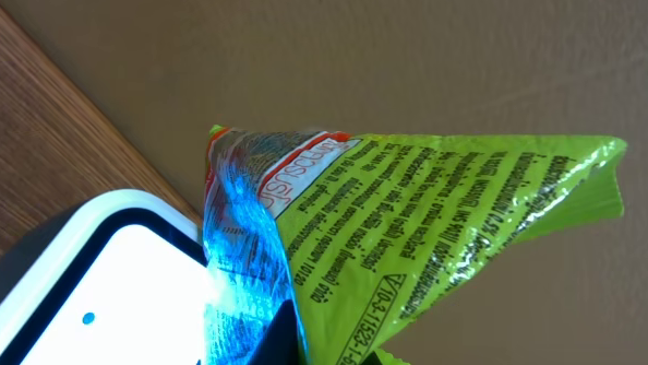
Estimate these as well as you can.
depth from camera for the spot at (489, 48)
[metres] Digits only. 0.158
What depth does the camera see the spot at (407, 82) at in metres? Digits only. 0.175
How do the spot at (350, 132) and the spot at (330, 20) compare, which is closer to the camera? spot at (330, 20)
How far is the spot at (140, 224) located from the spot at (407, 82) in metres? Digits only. 0.135
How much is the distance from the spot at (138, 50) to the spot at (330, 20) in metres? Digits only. 0.109
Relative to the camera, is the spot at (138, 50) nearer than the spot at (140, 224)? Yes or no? no
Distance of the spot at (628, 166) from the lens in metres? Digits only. 0.181
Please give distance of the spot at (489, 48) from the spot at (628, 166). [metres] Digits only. 0.099
